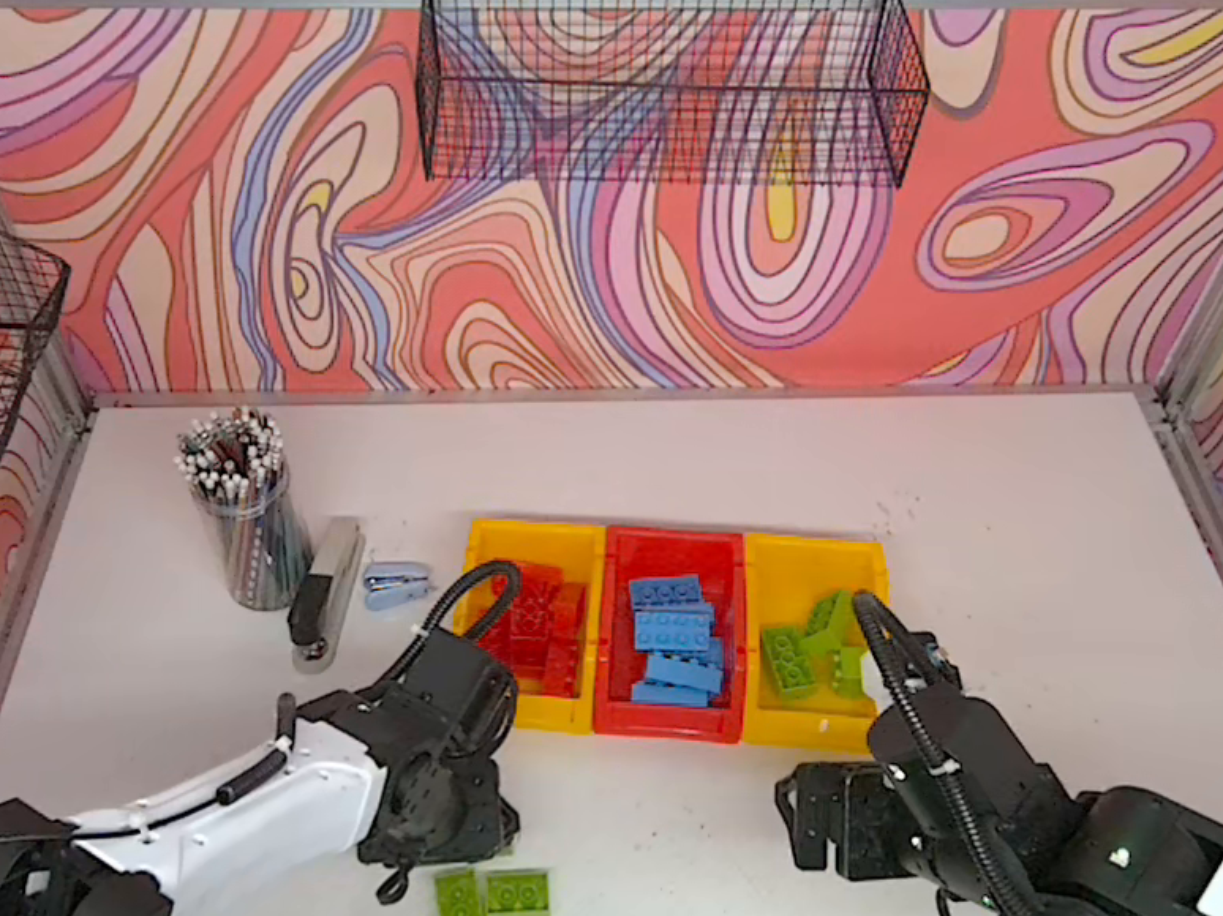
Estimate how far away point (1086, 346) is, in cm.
125.6
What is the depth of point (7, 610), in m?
1.120
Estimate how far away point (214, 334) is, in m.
1.221
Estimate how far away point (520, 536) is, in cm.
103.0
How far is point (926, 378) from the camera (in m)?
1.281
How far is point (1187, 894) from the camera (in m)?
0.526
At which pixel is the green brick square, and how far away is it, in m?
(508, 894), 0.876 m
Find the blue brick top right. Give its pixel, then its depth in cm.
(662, 607), 104.6 cm
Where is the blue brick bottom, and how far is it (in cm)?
(680, 676), 97.7 cm
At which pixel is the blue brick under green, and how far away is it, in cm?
(689, 638), 99.8 cm
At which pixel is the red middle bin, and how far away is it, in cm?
(634, 553), 106.6 cm
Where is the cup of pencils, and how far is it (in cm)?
(236, 460), 95.1 cm
